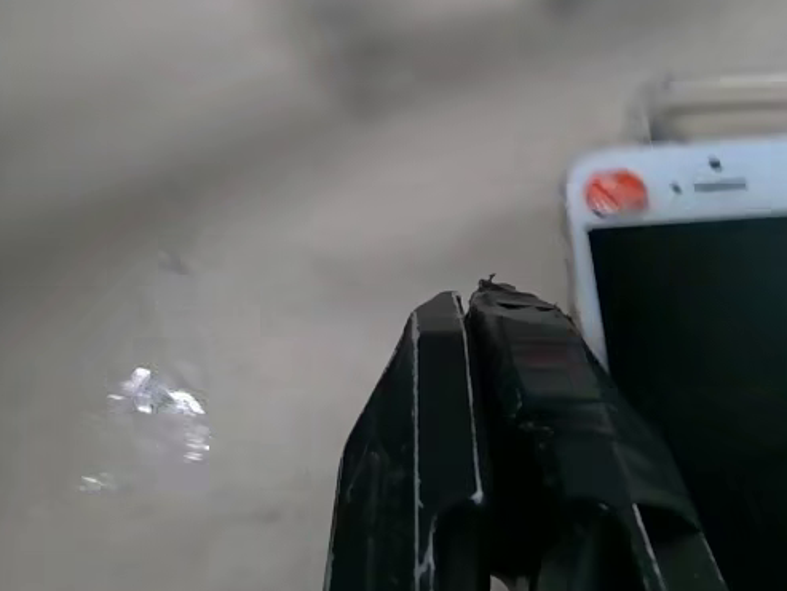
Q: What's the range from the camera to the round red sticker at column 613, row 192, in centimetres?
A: The round red sticker at column 613, row 192 sits about 12.0 centimetres away.
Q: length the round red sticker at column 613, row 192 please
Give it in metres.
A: 0.012 metres end to end.
